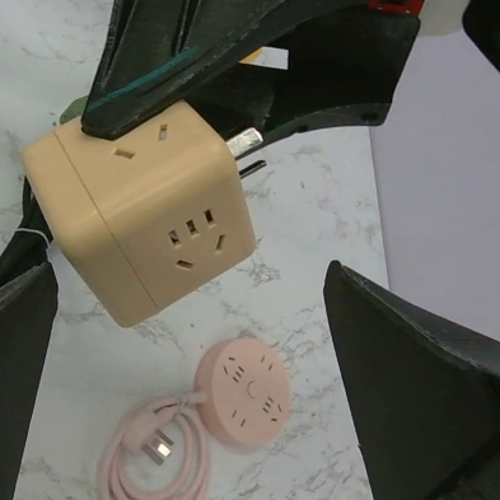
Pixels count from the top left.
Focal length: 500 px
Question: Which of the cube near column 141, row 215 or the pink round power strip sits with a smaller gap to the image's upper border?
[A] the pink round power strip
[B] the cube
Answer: [B]

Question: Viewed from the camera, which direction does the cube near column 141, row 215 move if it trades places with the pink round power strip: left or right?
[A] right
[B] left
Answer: [A]

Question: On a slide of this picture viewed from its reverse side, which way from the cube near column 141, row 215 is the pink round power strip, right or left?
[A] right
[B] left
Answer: [B]

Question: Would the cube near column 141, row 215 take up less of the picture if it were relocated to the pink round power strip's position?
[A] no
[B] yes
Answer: [B]

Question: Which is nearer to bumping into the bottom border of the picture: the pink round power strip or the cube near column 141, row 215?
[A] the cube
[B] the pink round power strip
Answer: [B]

